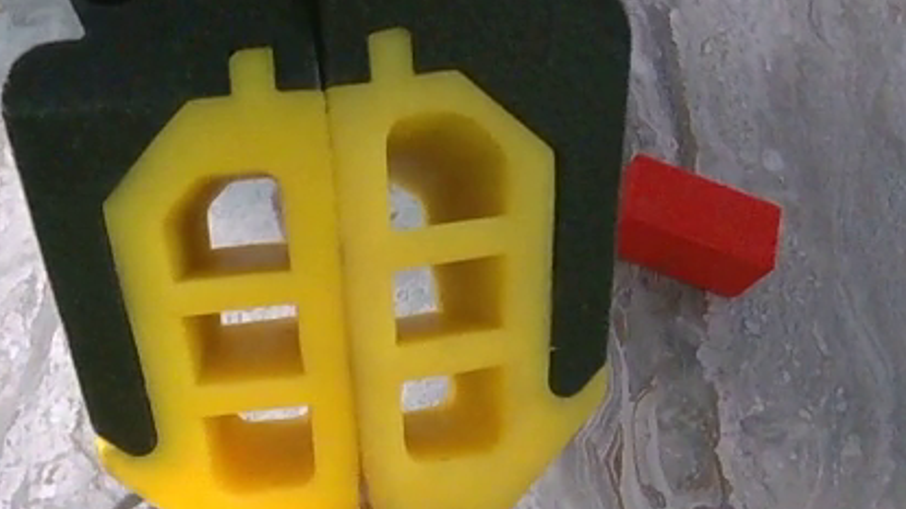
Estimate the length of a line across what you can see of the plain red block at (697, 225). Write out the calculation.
True size ≈ 3.9 cm
Opposite edges: (677, 279), (713, 183)
Size in pixels = √((713 - 677)² + (279 - 183)²) = 103 px
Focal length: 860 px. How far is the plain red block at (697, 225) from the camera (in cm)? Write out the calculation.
Depth = focal length × true size / size in pixels = 860 × 3.9 / 103 = 32.6 cm
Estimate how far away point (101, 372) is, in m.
0.079
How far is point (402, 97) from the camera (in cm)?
7.1
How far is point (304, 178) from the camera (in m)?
0.073
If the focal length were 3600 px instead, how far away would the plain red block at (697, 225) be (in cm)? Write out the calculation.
Depth = focal length × true size / size in pixels = 3600 × 3.9 / 103 = 136.3 cm
